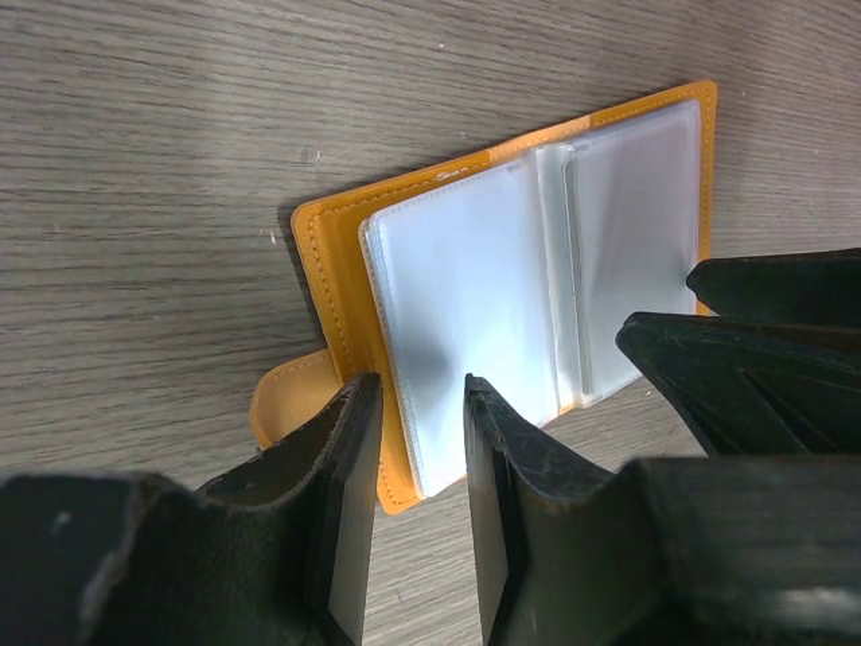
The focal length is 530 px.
Looking through the camera, the tan-orange bifold card holder at pixel <330, 225> is about 130 millimetres away.
The side-to-side move that centers the gripper on the whole card holder at pixel <506, 275> is 26 millimetres to the right.
Centering the tool tip on the tan-orange bifold card holder at pixel <330, 225> calls for a sideways translation of 22 millimetres to the left.
